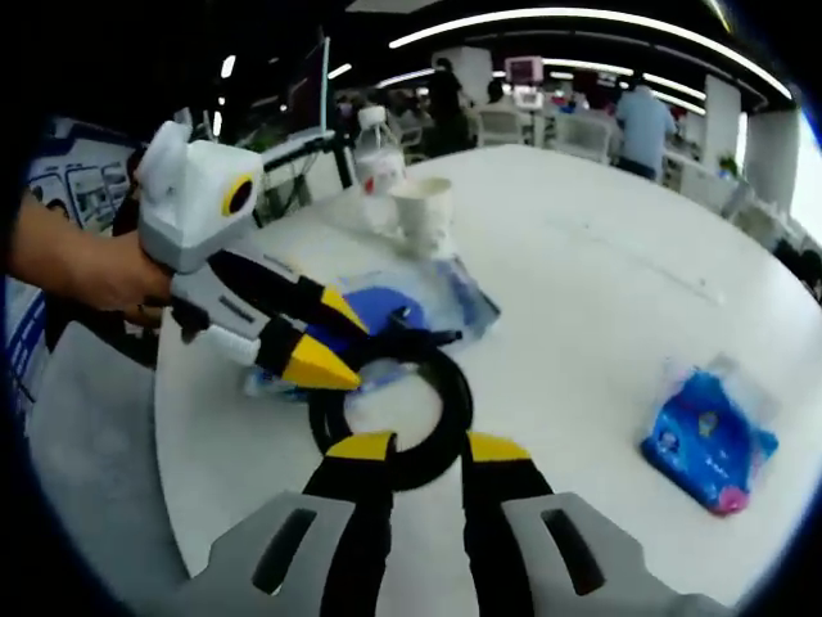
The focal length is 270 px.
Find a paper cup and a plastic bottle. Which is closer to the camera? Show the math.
Paper cup: at (424, 199), depth ~ 24.3 cm
Plastic bottle: at (378, 151), depth ~ 28.2 cm
Comparison: 24.3 < 28.2
Closer: paper cup
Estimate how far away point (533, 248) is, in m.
0.30
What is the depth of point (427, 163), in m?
0.67
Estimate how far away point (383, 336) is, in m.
0.20
